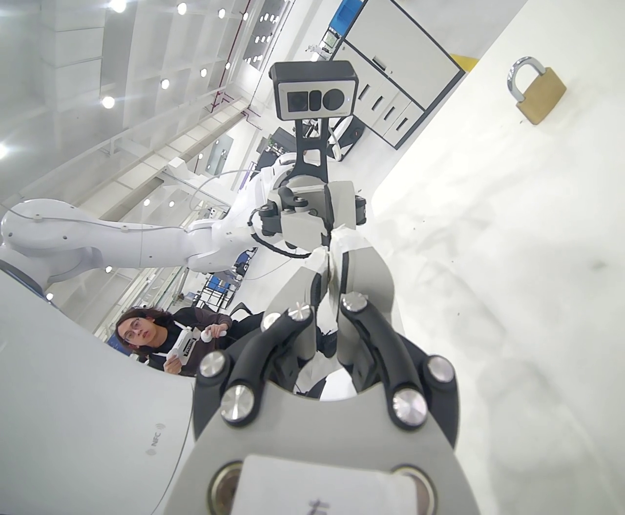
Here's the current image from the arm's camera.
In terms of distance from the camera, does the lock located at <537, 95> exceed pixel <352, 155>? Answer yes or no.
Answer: no
